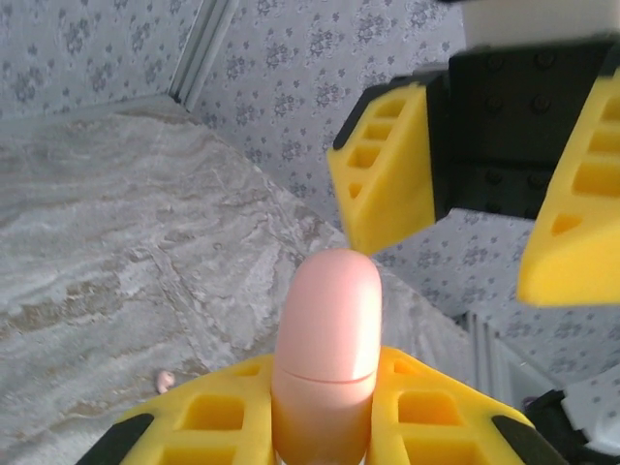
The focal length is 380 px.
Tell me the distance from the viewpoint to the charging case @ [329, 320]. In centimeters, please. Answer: I'd say 6.9cm.
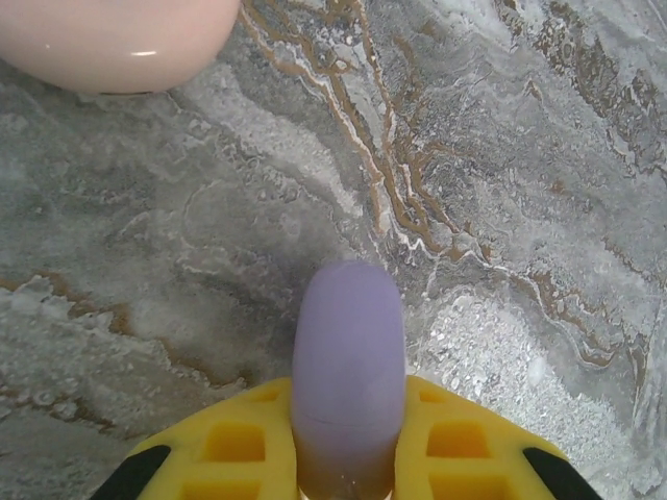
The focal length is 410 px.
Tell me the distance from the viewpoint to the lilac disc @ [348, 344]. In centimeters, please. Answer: I'd say 6.6cm.
